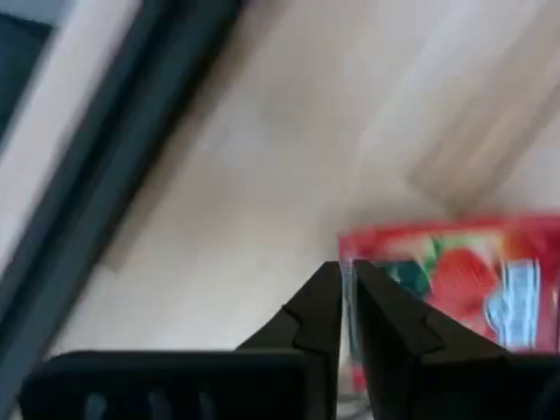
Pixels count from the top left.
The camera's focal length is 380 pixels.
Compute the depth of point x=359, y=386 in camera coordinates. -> 137 mm.
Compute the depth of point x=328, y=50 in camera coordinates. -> 115 mm.
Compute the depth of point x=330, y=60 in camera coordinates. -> 115 mm.
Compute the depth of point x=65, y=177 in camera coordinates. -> 118 mm.
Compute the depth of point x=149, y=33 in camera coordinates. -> 106 mm.
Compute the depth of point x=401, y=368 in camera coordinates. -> 63 mm.
